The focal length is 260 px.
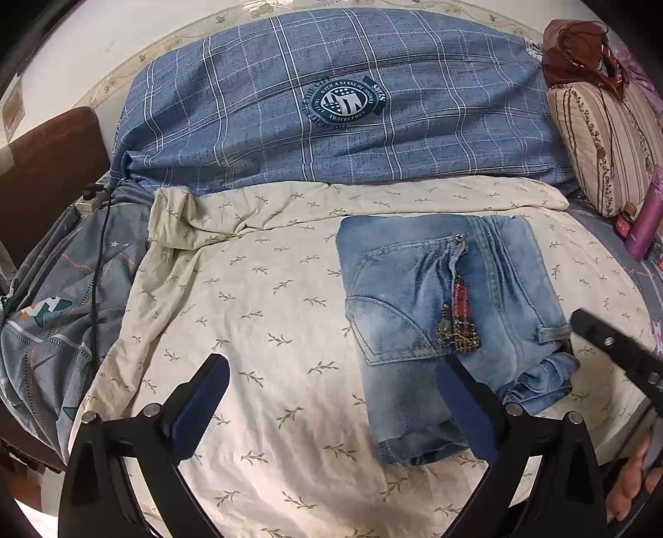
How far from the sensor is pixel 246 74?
1.166 ft

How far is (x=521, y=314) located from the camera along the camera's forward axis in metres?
0.172

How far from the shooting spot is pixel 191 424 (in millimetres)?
68

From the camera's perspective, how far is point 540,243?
27.2 cm

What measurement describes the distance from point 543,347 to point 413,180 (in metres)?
0.380

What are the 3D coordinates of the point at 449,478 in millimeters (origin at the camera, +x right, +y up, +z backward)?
(92, -150, -137)

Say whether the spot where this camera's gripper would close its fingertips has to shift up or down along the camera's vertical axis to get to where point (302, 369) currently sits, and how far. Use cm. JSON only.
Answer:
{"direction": "down", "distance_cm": 4.3}

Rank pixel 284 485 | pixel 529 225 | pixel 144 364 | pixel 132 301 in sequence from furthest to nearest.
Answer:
pixel 132 301 > pixel 144 364 > pixel 529 225 > pixel 284 485

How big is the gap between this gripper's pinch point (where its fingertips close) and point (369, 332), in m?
0.067

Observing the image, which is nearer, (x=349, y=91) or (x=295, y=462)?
(x=295, y=462)

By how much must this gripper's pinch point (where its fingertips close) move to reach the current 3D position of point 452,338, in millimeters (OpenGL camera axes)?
(86, -3, -31)

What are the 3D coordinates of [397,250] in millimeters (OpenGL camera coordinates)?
(60, 31, -222)

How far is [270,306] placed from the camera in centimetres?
27.8

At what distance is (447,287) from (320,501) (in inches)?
7.64

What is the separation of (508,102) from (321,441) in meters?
0.695

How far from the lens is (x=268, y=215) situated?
41.6 cm

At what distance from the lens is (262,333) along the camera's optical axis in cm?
25.3

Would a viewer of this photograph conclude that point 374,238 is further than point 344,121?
No

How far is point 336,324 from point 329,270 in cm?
8.1

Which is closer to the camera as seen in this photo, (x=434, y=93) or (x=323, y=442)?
(x=323, y=442)

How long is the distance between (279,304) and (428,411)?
191mm

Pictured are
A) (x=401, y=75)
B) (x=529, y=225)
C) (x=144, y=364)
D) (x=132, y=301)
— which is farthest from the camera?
(x=401, y=75)

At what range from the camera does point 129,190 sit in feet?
1.302

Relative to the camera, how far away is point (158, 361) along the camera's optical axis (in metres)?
0.241

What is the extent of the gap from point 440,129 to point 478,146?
85 mm

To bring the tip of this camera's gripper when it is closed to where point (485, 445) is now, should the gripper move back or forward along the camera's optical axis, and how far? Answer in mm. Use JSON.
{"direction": "back", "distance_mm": 72}

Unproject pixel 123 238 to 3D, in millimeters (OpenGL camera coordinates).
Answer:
(-379, 85, -344)
